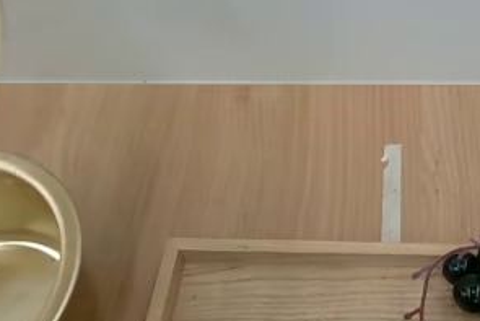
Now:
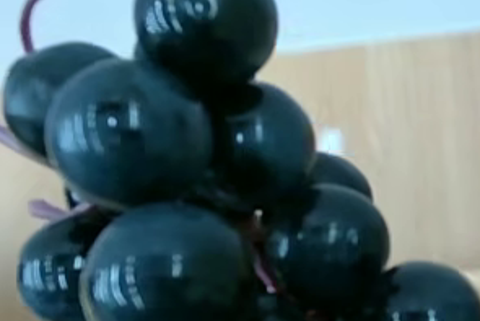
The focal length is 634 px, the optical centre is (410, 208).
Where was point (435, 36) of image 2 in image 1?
[476, 86]
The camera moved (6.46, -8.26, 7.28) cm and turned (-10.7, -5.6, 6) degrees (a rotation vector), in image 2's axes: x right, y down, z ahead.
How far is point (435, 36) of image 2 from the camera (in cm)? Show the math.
Same point in image 1: (476, 86)
Lens distortion: small
With the camera's turn undone = (476, 86) rotated by (10.7, 5.6, -6) degrees = (525, -56)
Parallax in y = -56 − 36 = -92 px
Pixels from centre = -56 − 208 = -264 px
Depth = (focal length × move down − pixels from centre × move ahead) / parallax = (634 × (-8.26) − (-264) × 7.28) / (-92) = (-5236.84 − (-1921.92)) / (-92) = -3314.92 / (-92) = 36.0 cm
